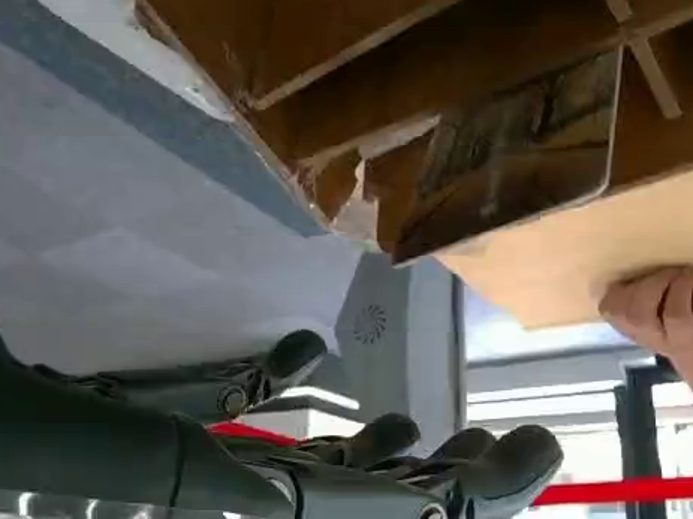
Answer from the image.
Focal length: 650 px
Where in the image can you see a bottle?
I can't answer that: there isn't a bottle in the photo.

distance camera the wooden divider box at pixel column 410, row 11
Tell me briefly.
15 centimeters.

